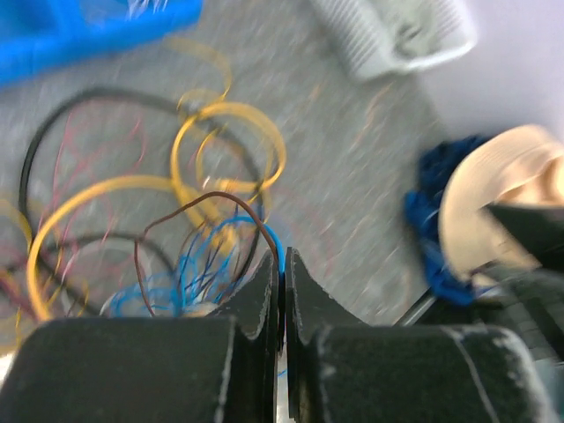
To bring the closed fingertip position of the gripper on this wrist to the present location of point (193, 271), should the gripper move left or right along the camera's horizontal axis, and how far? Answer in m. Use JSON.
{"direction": "left", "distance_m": 0.104}

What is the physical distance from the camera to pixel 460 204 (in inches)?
21.19

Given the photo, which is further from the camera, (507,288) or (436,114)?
(436,114)

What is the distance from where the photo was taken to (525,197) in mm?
521

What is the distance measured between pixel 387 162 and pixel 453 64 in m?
0.27

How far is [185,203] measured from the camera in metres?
0.40

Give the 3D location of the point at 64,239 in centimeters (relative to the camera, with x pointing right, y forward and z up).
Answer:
(-21.9, 33.6, -2.6)

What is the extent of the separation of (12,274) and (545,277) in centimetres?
43.0

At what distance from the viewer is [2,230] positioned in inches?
12.37

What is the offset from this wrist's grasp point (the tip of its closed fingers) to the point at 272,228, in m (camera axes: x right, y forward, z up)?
(-0.017, 0.303, -0.002)

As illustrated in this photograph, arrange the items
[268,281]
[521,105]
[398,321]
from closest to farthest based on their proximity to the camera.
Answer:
[268,281] < [398,321] < [521,105]

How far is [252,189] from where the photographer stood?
0.45m

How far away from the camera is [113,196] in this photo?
36.7cm

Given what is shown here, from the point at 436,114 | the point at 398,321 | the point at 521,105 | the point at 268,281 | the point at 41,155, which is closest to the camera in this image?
the point at 268,281

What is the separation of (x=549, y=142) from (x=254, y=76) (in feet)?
1.52

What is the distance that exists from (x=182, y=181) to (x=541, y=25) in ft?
2.00

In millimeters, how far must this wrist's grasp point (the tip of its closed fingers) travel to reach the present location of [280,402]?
74

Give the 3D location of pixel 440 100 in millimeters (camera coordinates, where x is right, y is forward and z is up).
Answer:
(312, 698, 229)

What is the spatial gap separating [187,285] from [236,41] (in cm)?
34.4

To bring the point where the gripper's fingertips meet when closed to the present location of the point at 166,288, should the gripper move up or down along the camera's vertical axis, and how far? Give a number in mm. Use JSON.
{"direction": "down", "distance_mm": 63}

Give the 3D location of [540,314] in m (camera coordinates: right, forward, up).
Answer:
(0.175, 0.236, -0.070)

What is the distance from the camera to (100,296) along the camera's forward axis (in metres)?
0.34

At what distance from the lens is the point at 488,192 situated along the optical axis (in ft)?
1.71

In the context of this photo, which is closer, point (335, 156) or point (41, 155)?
point (41, 155)

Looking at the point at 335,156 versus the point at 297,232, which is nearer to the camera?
the point at 297,232

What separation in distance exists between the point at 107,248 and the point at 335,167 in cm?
32.8

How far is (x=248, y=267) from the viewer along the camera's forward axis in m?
0.42
